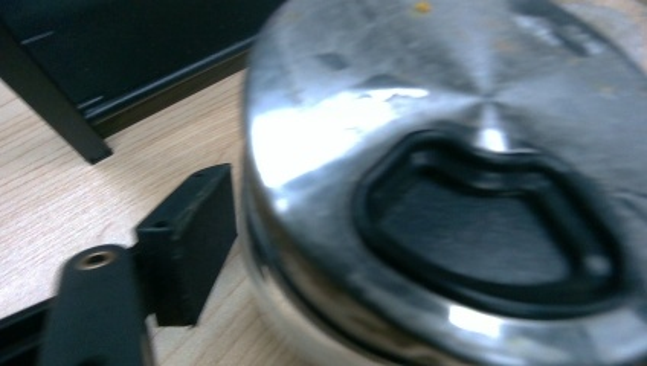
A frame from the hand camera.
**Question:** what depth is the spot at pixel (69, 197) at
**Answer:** approx. 130 mm

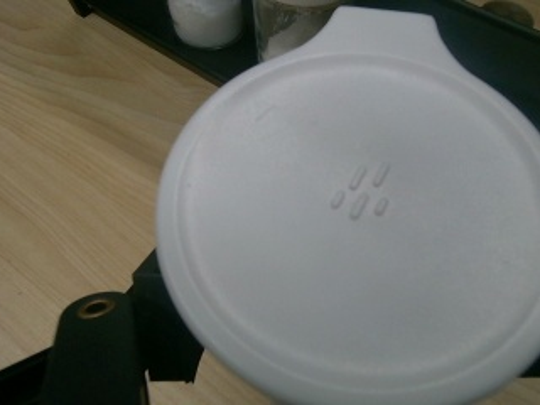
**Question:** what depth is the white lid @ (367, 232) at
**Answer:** approx. 62 mm

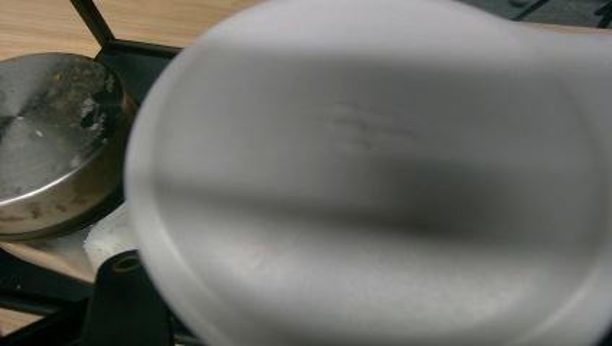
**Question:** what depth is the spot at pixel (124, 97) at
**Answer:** approx. 106 mm

